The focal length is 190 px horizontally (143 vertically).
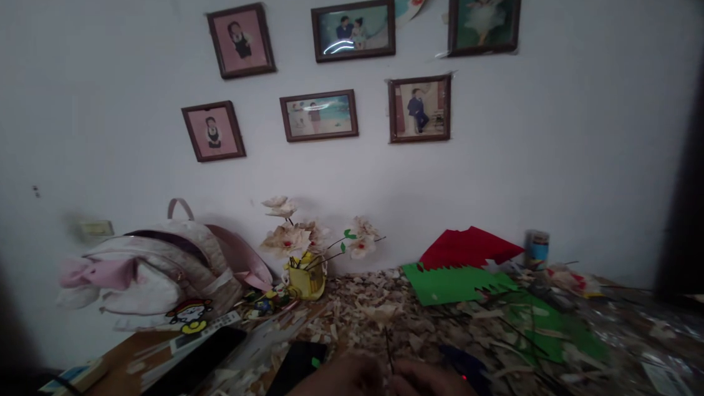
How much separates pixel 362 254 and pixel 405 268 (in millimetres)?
197

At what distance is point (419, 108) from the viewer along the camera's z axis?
1.668 feet

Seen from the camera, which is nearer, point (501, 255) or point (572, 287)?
point (572, 287)

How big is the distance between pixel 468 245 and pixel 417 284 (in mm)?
223

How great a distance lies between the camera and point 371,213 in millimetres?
586

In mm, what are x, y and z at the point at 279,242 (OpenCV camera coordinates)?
(-125, 101, 327)

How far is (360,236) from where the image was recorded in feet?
1.294

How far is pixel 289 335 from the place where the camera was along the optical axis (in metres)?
0.402

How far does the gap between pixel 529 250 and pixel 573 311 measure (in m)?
0.178

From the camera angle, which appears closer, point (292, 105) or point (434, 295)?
point (434, 295)

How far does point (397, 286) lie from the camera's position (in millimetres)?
540

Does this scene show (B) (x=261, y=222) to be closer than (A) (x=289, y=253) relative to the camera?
No

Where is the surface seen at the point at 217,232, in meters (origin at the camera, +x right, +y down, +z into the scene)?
(-0.419, 0.142, 0.586)

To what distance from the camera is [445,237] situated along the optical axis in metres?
0.589

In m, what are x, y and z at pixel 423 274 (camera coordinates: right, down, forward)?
(0.196, 0.281, 0.543)

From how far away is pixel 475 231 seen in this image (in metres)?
0.585

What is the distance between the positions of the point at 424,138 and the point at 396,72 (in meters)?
0.232

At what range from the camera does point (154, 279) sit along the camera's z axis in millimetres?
347

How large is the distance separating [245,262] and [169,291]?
10.51 inches

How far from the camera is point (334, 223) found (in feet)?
1.997

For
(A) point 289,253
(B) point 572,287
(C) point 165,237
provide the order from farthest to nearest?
1. (C) point 165,237
2. (B) point 572,287
3. (A) point 289,253

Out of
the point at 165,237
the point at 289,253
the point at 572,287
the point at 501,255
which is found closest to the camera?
the point at 289,253

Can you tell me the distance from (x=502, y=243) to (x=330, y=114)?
0.699 m
